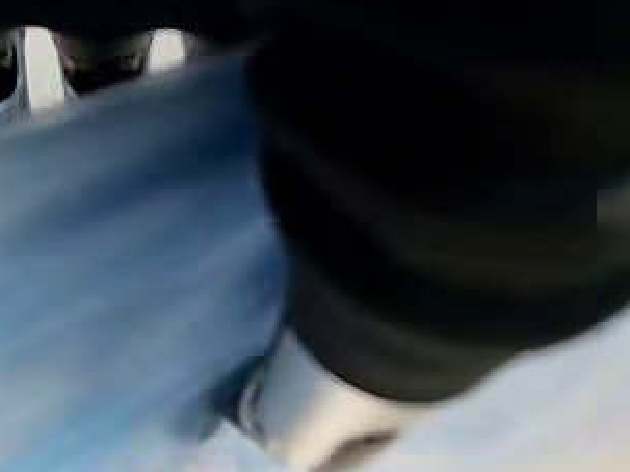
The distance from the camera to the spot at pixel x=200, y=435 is 11.2 centimeters.
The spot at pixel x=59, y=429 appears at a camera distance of 9.1 centimeters.
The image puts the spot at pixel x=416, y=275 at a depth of 7.4 centimeters.
